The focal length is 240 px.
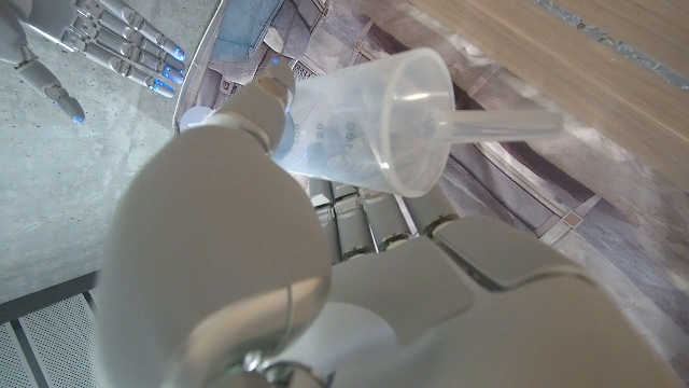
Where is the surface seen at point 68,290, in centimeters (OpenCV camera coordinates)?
(-117.3, 35.8, 103.8)

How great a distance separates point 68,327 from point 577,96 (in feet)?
5.606

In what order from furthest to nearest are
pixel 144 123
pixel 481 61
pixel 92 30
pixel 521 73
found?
1. pixel 144 123
2. pixel 481 61
3. pixel 521 73
4. pixel 92 30

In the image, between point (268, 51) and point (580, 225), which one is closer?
point (580, 225)

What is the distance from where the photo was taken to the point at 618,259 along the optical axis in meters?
0.464

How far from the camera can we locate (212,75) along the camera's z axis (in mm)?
884

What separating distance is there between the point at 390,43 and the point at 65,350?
151.9cm

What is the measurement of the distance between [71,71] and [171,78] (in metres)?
0.621

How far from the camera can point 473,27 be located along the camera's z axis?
43.7 cm

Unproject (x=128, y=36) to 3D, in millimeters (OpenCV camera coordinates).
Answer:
(-268, -192, 305)

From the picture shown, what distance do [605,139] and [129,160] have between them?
141.6 cm

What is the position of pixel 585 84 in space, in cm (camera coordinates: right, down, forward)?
(34.6, -15.0, 33.7)

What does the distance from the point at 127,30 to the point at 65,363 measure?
124.9cm

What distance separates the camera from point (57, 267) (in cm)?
99.7

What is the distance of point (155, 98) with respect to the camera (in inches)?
34.46

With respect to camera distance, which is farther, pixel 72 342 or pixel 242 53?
pixel 72 342

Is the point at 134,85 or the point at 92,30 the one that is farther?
the point at 134,85

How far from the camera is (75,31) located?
0.279 m

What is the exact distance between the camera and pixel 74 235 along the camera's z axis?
3.180ft

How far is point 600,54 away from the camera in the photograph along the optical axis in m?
0.265

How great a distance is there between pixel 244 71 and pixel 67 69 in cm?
46.6

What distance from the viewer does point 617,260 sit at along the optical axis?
465 millimetres

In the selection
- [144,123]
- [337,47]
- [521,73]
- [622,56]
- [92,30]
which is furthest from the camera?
[144,123]
